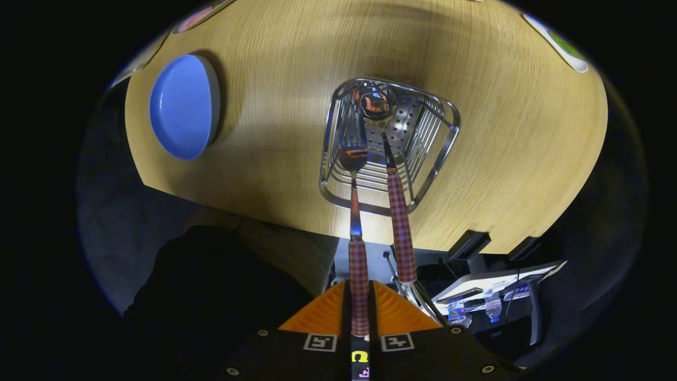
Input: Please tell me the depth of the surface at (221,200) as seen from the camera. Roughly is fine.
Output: 14 in
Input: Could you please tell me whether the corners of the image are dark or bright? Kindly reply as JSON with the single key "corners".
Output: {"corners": "dark"}
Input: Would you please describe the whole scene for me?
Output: A gripper with orange fingers is at the bottom of a wide, fisheye-style view, holding a fork with a checked handle. Ahead of it is a light wooden table with a metal wire basket, which has another checked-handled utensil resting in it, and a blue dish to the left. The surroundings beyond the table are mostly dark, with some clutter at the lower right.
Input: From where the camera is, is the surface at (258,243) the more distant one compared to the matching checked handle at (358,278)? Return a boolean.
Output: True
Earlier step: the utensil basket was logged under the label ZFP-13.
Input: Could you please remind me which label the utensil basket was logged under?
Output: ZFP-13
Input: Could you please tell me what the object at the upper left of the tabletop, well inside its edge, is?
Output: A blue plate or shallow dish
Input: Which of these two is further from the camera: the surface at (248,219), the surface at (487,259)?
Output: The surface at (487,259)
